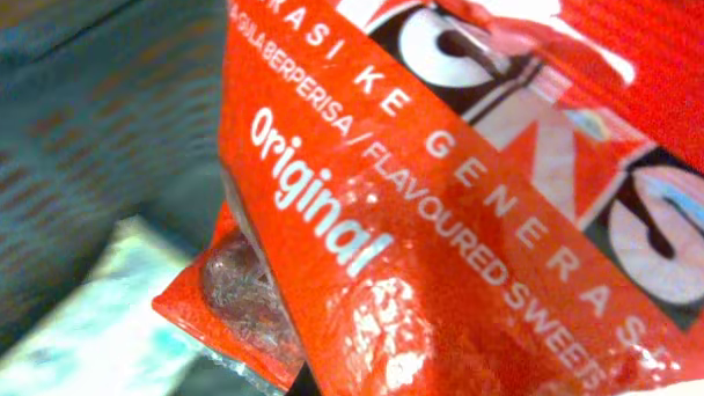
Q: Is it pixel x=105, y=347 or pixel x=191, y=247 that's farther from the camera?
A: That's pixel x=191, y=247.
Q: Judging by depth only, is pixel x=187, y=144 nearer to the viewer than pixel x=99, y=169? (Y/N)
A: N
Q: Report the depth value at pixel x=167, y=129.
A: About 31.8 centimetres.
Q: Please tell me the depth of pixel x=114, y=249 as seen from the camera.
A: 36.7 centimetres or so.
Q: What's the distance between pixel x=168, y=241 and pixel x=167, y=129?
A: It comes to 13.7 centimetres.
